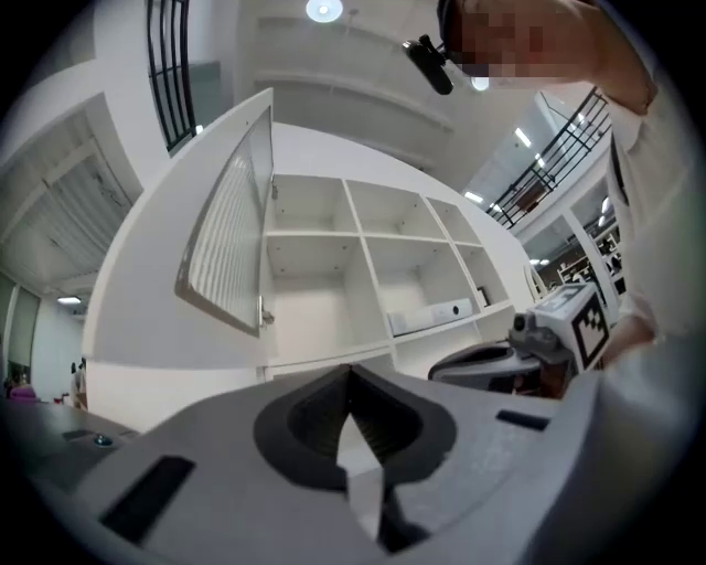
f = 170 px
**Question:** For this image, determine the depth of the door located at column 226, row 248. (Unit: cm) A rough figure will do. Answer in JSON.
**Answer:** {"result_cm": 17}

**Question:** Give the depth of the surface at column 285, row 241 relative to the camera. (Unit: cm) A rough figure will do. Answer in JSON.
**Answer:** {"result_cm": 43}

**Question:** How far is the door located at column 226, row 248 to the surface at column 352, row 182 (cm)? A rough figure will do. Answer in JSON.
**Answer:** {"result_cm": 63}

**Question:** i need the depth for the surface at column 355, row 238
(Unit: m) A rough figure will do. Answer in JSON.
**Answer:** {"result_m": 0.50}

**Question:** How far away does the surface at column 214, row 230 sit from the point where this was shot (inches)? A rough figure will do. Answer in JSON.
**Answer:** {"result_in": 5}

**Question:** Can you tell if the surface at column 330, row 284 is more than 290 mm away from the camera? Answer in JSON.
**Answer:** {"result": true}

